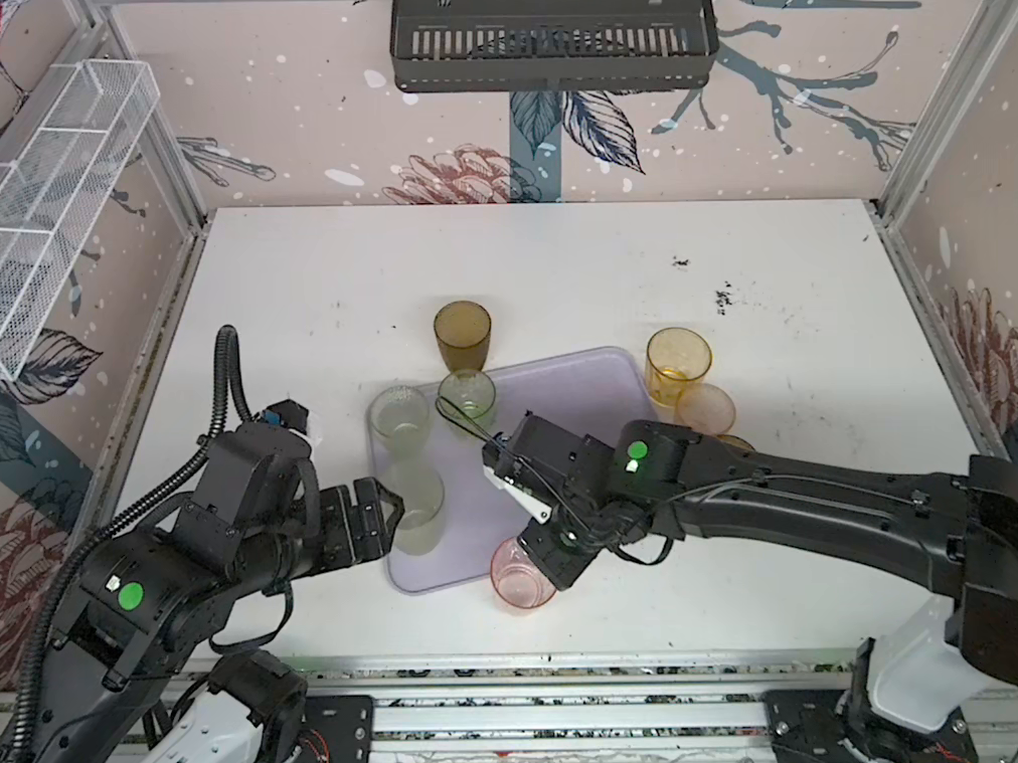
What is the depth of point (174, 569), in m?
0.46
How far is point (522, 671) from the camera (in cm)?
80.9
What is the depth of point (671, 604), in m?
0.83
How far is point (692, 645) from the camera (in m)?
0.80
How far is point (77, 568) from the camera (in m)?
0.47
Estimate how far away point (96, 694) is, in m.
0.42
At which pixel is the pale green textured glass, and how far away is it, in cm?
(402, 415), 93.0 cm
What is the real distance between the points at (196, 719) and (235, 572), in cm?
22.1
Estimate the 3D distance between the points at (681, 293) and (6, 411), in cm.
89.5
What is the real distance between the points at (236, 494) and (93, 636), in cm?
11.0
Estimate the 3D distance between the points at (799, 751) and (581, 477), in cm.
40.9
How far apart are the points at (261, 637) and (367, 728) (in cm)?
27.3
